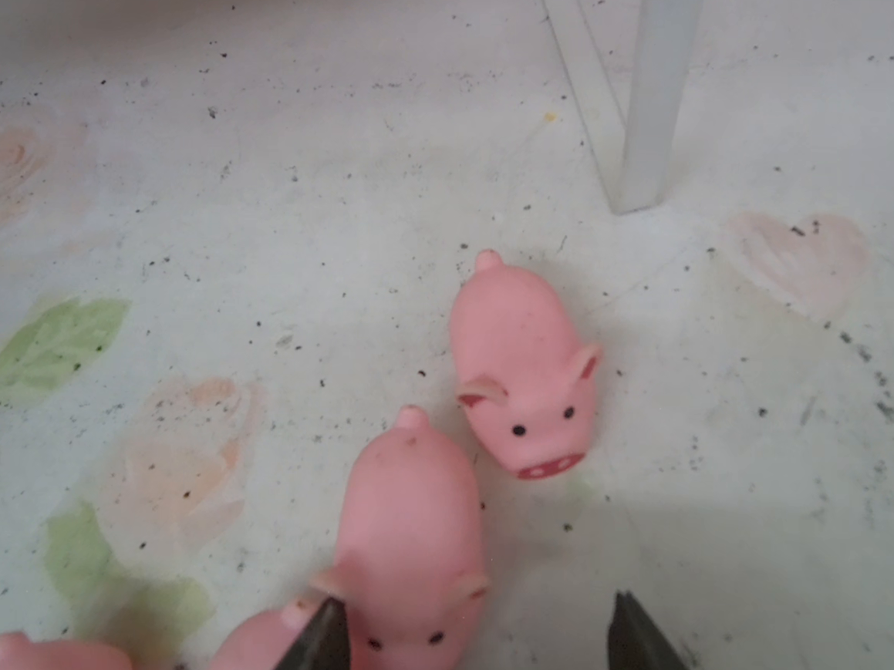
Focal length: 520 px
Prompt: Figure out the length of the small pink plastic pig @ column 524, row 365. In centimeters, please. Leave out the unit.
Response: 4.5

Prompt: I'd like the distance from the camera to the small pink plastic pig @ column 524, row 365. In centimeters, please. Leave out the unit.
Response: 11.3

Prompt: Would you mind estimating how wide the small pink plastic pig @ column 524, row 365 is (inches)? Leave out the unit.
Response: 1.2

